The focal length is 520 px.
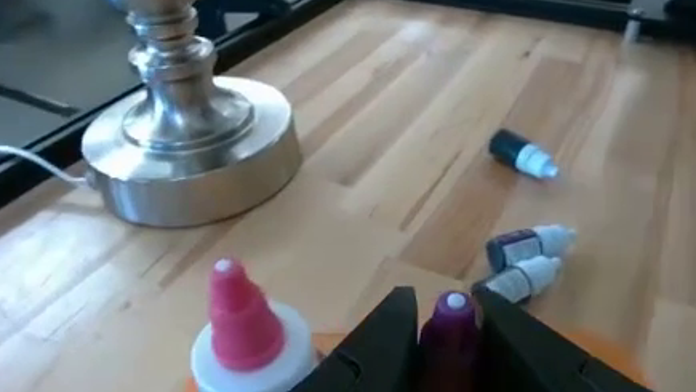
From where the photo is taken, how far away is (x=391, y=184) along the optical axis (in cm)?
32.9

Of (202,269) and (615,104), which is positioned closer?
(202,269)

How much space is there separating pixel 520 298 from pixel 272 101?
0.211 m

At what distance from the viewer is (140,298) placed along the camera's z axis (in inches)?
10.58

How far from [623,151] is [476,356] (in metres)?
0.306

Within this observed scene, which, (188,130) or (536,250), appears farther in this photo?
(188,130)

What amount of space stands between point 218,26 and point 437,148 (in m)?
0.288

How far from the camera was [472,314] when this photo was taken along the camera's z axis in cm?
9.1

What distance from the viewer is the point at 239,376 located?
0.114 m

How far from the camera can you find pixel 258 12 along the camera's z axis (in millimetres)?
535

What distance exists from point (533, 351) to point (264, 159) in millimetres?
259

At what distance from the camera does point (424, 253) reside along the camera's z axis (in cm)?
27.7

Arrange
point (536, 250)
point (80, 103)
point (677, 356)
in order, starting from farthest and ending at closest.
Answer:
point (80, 103) → point (536, 250) → point (677, 356)

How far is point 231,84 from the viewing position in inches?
15.00

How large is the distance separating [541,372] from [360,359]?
25 millimetres

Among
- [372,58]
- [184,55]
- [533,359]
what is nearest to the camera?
[533,359]

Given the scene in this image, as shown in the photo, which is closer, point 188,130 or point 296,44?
point 188,130

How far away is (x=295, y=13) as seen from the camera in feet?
1.834

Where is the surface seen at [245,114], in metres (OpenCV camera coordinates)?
(-0.063, -0.051, 0.337)

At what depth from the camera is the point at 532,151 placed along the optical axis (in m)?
0.319

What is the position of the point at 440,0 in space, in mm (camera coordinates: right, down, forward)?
(108, -225, 604)

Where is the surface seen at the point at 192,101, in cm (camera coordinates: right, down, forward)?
(-8.8, -5.4, 31.5)

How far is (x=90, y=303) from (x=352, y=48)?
13.43 inches
